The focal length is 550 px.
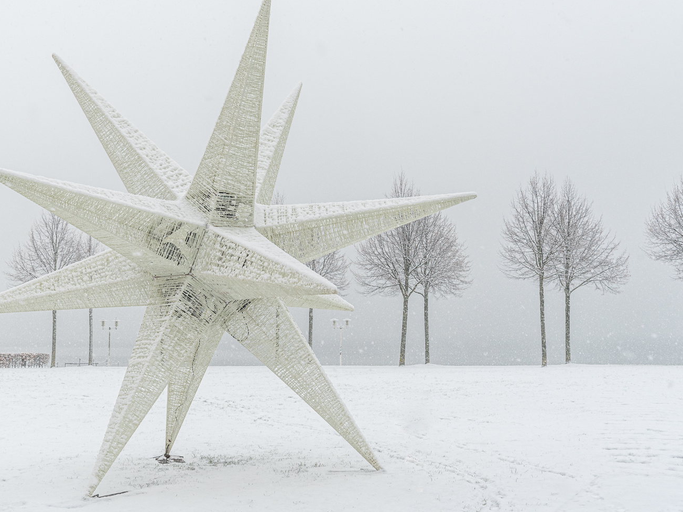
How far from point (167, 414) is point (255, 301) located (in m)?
2.34

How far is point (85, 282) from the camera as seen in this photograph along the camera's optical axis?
19.4ft

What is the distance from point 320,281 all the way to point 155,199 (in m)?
2.20

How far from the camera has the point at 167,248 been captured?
5477mm

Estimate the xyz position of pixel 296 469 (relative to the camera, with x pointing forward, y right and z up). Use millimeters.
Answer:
(7087, -573, -2730)

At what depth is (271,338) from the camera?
20.8 feet

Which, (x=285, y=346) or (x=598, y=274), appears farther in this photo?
(x=598, y=274)

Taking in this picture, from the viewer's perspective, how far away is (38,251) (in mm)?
24764

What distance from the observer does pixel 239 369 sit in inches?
896

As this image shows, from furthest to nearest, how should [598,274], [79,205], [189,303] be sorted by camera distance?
[598,274] → [189,303] → [79,205]

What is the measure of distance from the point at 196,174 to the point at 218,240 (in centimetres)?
75

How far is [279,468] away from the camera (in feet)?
23.5

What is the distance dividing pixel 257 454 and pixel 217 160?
185 inches

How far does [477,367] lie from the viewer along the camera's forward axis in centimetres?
2206

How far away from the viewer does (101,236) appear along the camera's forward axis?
509 cm

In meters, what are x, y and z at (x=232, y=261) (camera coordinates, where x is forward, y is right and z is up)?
(5.18, -1.03, -0.05)

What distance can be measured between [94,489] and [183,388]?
167cm

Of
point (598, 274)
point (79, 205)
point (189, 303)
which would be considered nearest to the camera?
point (79, 205)

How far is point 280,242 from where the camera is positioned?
20.0 feet

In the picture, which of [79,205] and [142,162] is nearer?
[79,205]

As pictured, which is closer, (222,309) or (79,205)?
(79,205)

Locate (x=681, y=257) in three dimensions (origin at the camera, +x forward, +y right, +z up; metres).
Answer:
(21.47, 12.89, -0.05)

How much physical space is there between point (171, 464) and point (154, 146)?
167 inches
